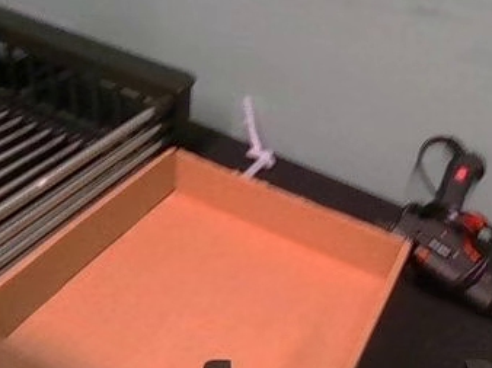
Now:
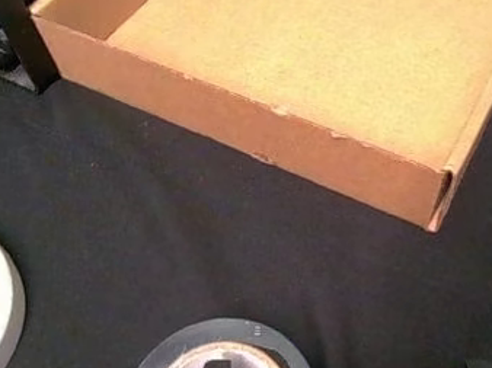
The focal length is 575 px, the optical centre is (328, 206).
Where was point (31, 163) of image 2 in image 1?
out of view
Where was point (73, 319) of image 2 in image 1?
out of view
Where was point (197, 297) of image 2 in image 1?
out of view
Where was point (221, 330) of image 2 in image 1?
out of view
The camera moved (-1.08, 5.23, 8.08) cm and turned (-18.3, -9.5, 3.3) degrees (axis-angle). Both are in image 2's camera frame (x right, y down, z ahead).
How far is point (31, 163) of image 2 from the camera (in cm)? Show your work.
Match in image 1: out of view, so can't triangulate
Estimated depth ≈ 25.3 cm
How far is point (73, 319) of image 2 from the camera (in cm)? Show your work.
Match in image 1: out of view, so can't triangulate
Estimated depth ≈ 21.1 cm
